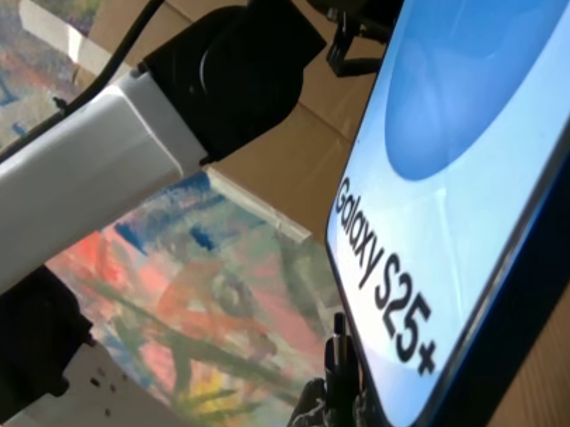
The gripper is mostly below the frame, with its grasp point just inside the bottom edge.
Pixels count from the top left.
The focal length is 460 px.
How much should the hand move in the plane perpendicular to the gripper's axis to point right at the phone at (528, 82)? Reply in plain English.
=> Slide 2.1 cm to the right and 6.7 cm up.
